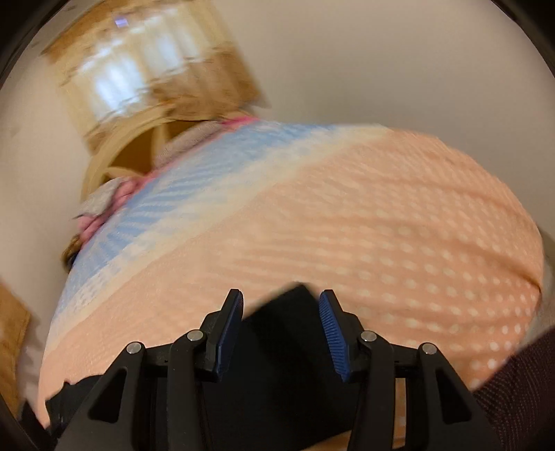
- The surface at <262, 108> — depth?
- approximately 165.2 centimeters
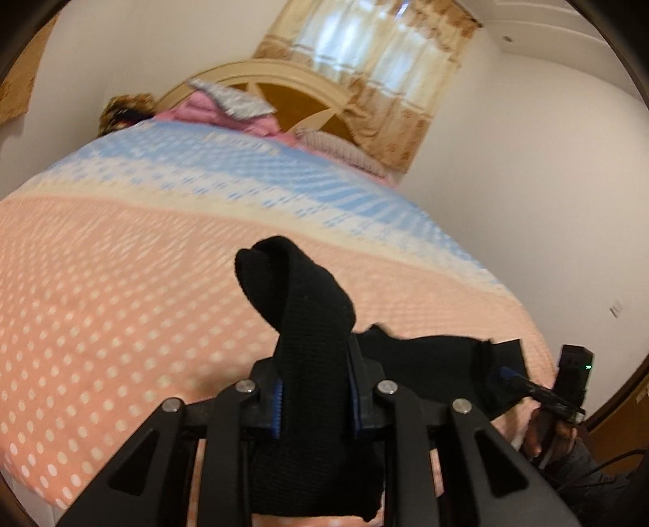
- The surface at <281, 265> — depth?
- approximately 13.5 centimeters
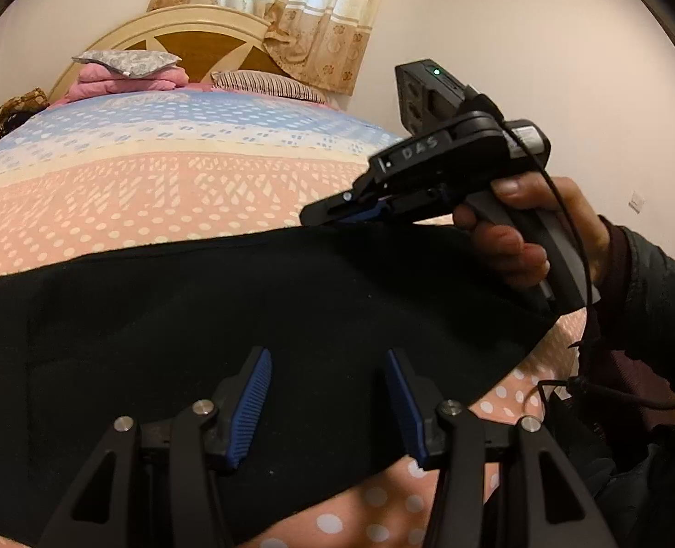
- The surface at <281, 433> — depth?
- approximately 9.5 centimeters
